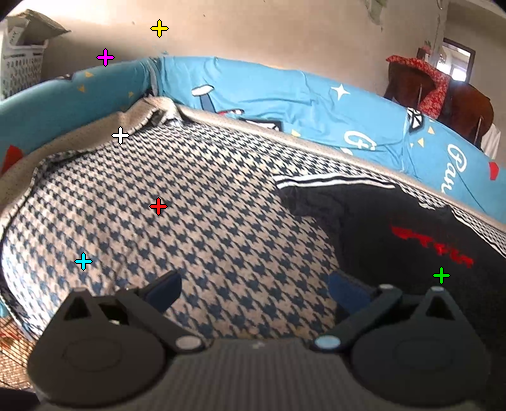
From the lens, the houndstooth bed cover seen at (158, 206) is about 11.8 inches away.
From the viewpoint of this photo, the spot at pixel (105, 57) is 20.8 inches away.
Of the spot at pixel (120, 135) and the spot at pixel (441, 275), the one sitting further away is the spot at pixel (120, 135).
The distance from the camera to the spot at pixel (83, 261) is 8.1 inches.
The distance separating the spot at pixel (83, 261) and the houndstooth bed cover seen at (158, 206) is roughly 5.0 inches.
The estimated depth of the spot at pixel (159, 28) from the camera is 22.3 inches.
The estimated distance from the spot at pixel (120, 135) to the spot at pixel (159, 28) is 19.8 inches.
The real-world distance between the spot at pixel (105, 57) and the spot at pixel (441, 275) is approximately 41.2 inches.
